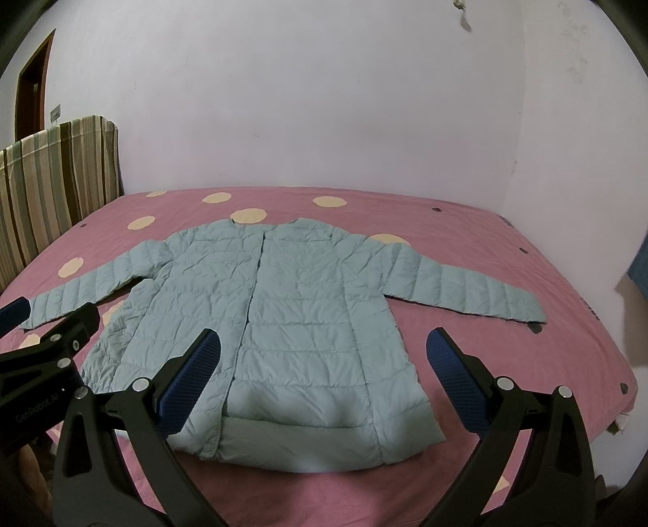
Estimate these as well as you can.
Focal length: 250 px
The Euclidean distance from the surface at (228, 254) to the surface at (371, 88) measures 74.0 centimeters.
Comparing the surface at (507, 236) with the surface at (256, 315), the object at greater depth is the surface at (507, 236).
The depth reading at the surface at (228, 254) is 49.6 centimeters.
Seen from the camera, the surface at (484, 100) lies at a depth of 69.0 centimeters.
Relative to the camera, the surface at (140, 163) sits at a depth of 88.6 centimeters.
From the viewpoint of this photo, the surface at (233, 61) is 67.8 centimeters away.
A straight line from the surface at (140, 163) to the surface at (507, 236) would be 156.8 centimeters long.
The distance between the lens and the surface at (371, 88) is 73.2 centimeters.
